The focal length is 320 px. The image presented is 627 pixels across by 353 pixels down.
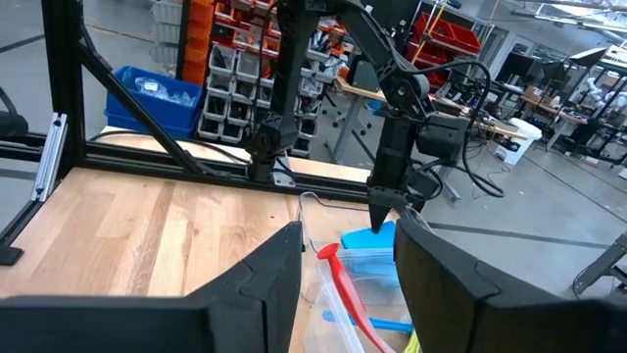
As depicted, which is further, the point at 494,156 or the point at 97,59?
the point at 494,156

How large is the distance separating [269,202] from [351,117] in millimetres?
2160

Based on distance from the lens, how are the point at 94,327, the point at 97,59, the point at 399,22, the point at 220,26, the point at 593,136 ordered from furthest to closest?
the point at 593,136, the point at 399,22, the point at 220,26, the point at 97,59, the point at 94,327

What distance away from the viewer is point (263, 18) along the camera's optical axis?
2.029 meters

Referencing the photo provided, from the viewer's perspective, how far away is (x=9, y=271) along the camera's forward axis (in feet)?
1.308

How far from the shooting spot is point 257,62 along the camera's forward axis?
82.92 inches

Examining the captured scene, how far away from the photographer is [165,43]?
91.53 inches

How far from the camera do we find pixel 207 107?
2210 millimetres

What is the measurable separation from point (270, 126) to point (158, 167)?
245mm

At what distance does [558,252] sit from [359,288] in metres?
3.049

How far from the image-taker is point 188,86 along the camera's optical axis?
2.267 metres

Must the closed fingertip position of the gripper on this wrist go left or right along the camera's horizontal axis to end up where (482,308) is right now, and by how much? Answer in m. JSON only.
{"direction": "right", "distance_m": 0.020}

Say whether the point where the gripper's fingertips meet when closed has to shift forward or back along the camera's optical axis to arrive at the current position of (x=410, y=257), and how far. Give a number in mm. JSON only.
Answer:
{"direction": "back", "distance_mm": 20}

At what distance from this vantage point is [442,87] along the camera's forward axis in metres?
4.573

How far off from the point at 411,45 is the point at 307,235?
14.687 ft

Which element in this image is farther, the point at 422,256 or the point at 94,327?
the point at 422,256

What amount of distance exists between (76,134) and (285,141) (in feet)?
1.251

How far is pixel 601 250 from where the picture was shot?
304.4cm

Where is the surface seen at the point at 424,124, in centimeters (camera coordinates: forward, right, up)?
(49.6, 17.2, 8.5)

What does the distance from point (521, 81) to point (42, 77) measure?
19.196 feet

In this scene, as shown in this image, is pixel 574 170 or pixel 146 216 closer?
pixel 146 216

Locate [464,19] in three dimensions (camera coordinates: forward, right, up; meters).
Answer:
(4.740, 2.265, 2.400)

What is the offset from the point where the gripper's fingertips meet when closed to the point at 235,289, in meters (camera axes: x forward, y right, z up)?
(-0.049, -0.026, -0.003)

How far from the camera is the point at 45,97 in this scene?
228.8cm

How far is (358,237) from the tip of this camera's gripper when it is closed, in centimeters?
52.4

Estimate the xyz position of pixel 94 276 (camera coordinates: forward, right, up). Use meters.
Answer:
(0.427, -0.299, -0.133)

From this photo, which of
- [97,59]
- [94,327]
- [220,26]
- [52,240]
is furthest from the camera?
[220,26]
